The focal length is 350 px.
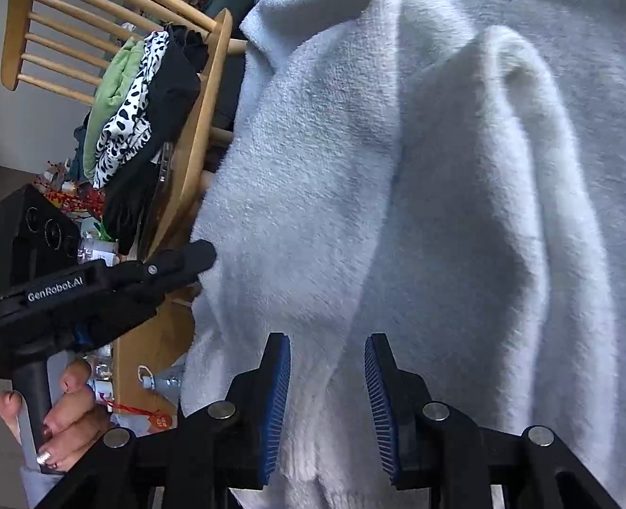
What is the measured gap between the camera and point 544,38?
9.9 cm

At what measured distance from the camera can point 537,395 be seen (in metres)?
0.09

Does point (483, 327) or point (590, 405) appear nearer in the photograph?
point (590, 405)

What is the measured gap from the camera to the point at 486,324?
0.353ft

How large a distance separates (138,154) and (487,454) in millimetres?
492

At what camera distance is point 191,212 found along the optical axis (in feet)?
1.23

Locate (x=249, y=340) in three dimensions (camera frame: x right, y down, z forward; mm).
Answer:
(-36, 48, 192)

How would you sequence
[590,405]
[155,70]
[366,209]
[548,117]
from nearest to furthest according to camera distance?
[590,405] < [548,117] < [366,209] < [155,70]

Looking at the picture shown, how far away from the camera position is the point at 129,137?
0.40 metres

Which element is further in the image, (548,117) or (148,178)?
(148,178)

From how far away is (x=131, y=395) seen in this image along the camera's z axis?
31.92 inches

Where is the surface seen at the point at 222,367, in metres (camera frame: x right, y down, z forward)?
(-0.058, 0.071, 0.209)

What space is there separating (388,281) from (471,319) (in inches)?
1.64

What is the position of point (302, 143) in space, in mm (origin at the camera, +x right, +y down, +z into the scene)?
(-6, -61, 188)

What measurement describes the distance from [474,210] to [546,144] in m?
0.04

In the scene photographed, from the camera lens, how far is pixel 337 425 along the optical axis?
0.15 m

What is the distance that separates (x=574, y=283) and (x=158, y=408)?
3.352ft

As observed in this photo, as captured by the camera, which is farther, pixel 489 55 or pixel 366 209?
pixel 366 209

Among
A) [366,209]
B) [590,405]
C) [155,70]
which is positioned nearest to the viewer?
[590,405]

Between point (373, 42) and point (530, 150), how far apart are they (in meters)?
0.10

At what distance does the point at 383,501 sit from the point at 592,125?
16.7 cm

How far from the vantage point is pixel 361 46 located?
0.525 feet

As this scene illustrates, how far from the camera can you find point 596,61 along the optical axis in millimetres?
82
